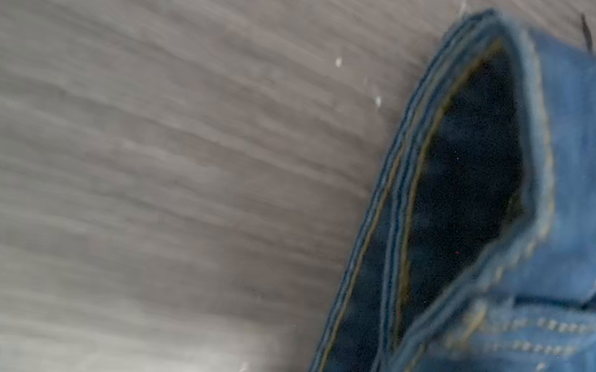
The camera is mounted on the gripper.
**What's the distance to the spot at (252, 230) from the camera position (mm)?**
120

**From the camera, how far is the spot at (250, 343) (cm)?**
12.2

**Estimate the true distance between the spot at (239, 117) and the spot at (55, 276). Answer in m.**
0.057

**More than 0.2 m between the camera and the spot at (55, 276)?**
no

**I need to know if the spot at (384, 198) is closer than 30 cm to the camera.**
yes

